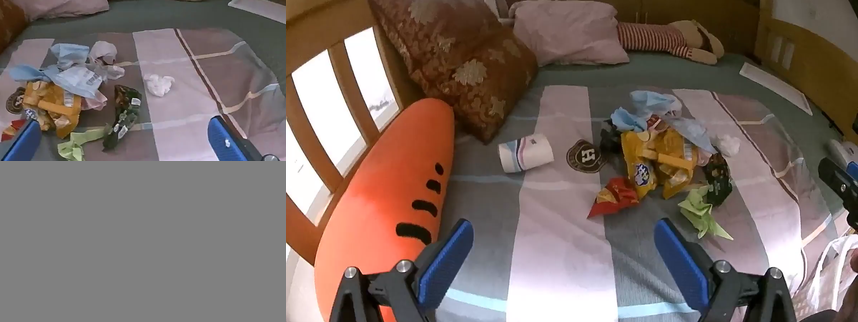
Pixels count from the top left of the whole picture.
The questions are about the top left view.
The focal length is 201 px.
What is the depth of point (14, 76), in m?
0.330
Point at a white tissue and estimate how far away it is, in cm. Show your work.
Location: (158, 84)
Endpoints: (145, 84), (170, 87)
Span in pixels = sqrt((170 - 145)^2 + (87 - 84)^2) = 25 px
True span ≈ 5.5 cm
Depth = focal length * true span / span in pixels = 201 * 5.5 / 25 = 44.2 cm
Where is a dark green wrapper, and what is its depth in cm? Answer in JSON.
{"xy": [125, 114], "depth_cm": 32.3}
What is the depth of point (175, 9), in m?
0.895
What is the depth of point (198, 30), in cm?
68.0
